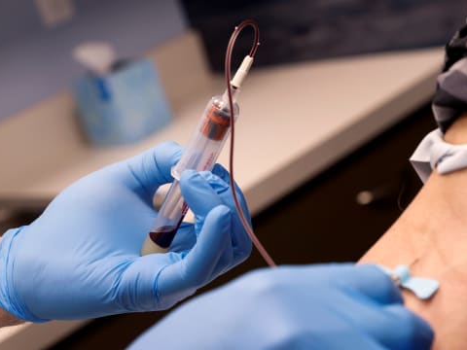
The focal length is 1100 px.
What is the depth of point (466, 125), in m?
0.73
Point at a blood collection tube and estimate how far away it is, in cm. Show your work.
Location: (192, 160)
Endpoints: (145, 254), (233, 87)
Size in pixels = √((233 − 145)² + (254 − 87)²) = 189 px
Real size ≈ 13.1 cm
Distance from the camera = focal length × real size ÷ size in pixels = 1100 × 13.1 ÷ 189 = 76.2 cm
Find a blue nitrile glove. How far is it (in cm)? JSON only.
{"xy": [112, 244], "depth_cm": 79.4}
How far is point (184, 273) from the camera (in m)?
0.73
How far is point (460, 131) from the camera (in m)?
0.74
